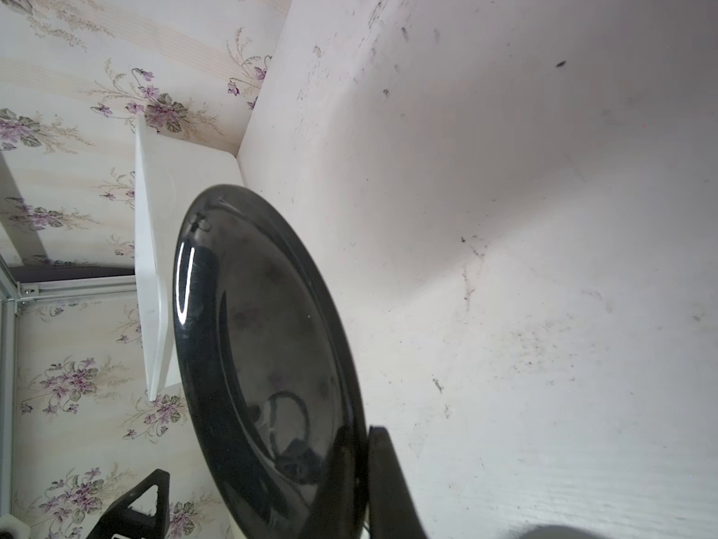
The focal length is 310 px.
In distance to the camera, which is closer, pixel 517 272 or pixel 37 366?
pixel 517 272

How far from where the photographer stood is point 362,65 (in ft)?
0.91

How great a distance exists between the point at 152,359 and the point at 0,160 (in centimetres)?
40.2

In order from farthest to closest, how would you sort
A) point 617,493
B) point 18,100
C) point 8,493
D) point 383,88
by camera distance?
point 8,493, point 18,100, point 383,88, point 617,493

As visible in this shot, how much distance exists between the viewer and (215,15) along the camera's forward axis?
39.8cm

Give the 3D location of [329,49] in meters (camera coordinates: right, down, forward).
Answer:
(-0.030, -0.209, 0.314)

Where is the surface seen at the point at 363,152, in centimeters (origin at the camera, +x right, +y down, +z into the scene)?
(0.4, -10.0, 28.2)

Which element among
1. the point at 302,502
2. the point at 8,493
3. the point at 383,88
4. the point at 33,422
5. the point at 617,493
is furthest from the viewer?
the point at 33,422

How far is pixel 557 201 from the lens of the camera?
16.4 centimetres

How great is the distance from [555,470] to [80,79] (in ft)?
2.16

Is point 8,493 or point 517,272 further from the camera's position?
point 8,493

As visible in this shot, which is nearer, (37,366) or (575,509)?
(575,509)

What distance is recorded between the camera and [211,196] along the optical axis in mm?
122

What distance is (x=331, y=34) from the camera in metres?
0.31

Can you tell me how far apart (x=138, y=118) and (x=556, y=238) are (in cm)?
54.4

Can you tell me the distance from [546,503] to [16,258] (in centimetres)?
106.2

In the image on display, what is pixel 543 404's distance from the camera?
0.18 metres

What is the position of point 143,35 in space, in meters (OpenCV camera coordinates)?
(-0.283, -0.286, 0.398)

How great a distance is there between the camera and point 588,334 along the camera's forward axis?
0.16m

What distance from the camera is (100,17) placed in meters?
0.37

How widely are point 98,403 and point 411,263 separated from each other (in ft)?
2.85

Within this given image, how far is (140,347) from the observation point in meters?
0.81

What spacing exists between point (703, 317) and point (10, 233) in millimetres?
1014
